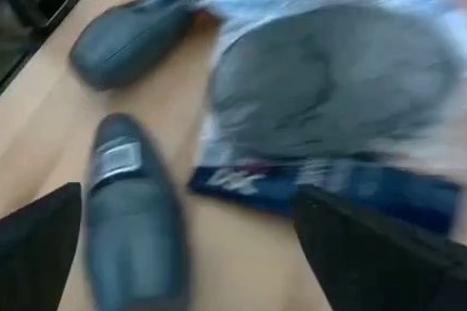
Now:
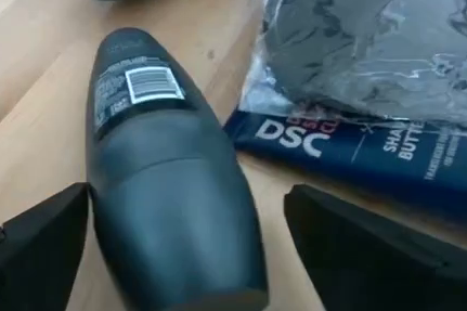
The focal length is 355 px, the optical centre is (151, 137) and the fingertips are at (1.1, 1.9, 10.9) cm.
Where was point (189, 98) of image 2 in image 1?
[143, 167]
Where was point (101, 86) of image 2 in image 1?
[96, 159]
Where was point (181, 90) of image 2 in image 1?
[138, 162]
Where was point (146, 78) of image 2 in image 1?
[116, 156]
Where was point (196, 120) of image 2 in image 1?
[144, 186]
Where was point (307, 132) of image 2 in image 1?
[247, 175]
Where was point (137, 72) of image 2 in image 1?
[112, 151]
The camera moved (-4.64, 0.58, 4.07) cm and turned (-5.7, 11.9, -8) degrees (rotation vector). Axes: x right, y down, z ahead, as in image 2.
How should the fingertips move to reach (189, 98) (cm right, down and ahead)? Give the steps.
Match in image 1: (143, 167)
Lens distortion: small
With the camera's turn undone = (143, 167) rotated by (5.7, -11.9, 8) degrees = (66, 125)
Parallax in x = 66 - 189 = -123 px
Pixels from centre = 66 - 151 = -85 px
Depth = (focal length * move right - pixels from centre * move ahead) / parallax = (355 * (-4.64) - (-85) * 4.07) / (-123) = (-1647.2 - (-345.95)) / (-123) = -1301.25 / (-123) = 10.6 cm
Right of the camera = (x - centre x) * depth / focal length = (189 - 151) * 10.6 / 355 = 1.1 cm
Down from the camera = (y - centre y) * depth / focal length = (98 - 137) * 10.6 / 355 = -1.2 cm
From the fingertips = (right, down, depth) - fingertips = (1.1, -1.2, 10.6) - (1.1, 1.9, 10.9) = (0.0, -3.1, -0.3) cm
Would the fingertips close on that exact spot? no
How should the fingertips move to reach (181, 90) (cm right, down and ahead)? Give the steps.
Match in image 1: (138, 162)
Lens distortion: small
With the camera's turn undone = (138, 162) rotated by (5.7, -11.9, 8) degrees = (62, 119)
Parallax in x = 62 - 181 = -119 px
Pixels from centre = 62 - 151 = -89 px
Depth = (focal length * move right - pixels from centre * move ahead) / parallax = (355 * (-4.64) - (-89) * 4.07) / (-119) = (-1647.2 - (-362.23)) / (-119) = -1284.97 / (-119) = 10.8 cm
Right of the camera = (x - centre x) * depth / focal length = (181 - 151) * 10.8 / 355 = 0.9 cm
Down from the camera = (y - centre y) * depth / focal length = (90 - 137) * 10.8 / 355 = -1.4 cm
From the fingertips = (right, down, depth) - fingertips = (0.9, -1.4, 10.8) - (1.1, 1.9, 10.9) = (-0.2, -3.3, -0.1) cm
Would the fingertips close on that exact spot? no
